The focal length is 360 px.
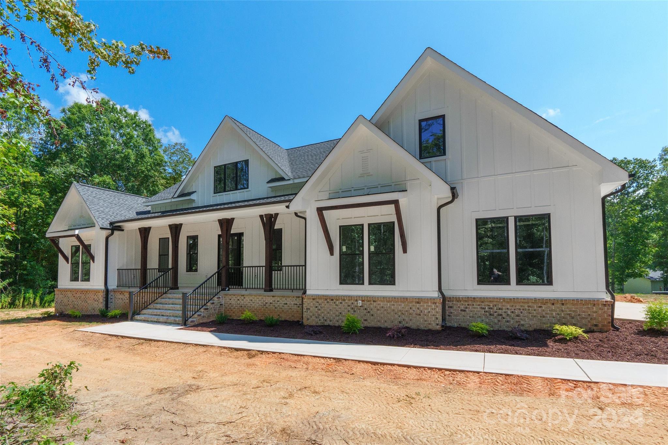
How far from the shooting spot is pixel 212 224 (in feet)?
53.0

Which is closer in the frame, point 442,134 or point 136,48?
point 136,48

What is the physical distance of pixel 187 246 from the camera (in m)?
16.7

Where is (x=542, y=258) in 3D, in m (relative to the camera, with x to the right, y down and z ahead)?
(5.26, 0.91, 9.02)

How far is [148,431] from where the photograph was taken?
4.16m

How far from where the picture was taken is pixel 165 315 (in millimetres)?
13062

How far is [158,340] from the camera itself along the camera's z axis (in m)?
9.85

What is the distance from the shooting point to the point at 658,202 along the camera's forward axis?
109ft

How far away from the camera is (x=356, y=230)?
35.3 ft

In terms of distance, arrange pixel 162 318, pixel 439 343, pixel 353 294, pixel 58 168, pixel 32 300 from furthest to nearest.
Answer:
pixel 58 168 > pixel 32 300 > pixel 162 318 > pixel 353 294 > pixel 439 343

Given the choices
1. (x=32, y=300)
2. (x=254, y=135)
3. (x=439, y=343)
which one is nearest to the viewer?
(x=439, y=343)

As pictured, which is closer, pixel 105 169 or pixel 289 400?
pixel 289 400

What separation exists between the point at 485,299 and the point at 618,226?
3472 cm

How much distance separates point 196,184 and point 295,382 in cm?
1303

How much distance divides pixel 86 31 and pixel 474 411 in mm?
7486

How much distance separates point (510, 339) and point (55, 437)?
8.52 meters

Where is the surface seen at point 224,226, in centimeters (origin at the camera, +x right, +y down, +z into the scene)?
(-422, 15, 1374)

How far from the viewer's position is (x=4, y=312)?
770 inches

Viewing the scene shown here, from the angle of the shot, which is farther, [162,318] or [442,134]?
[162,318]

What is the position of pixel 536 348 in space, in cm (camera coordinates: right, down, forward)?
(429, 268, 758)

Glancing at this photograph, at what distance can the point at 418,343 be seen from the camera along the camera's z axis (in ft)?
27.7

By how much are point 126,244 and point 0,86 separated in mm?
14346

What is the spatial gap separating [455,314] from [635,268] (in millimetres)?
34897
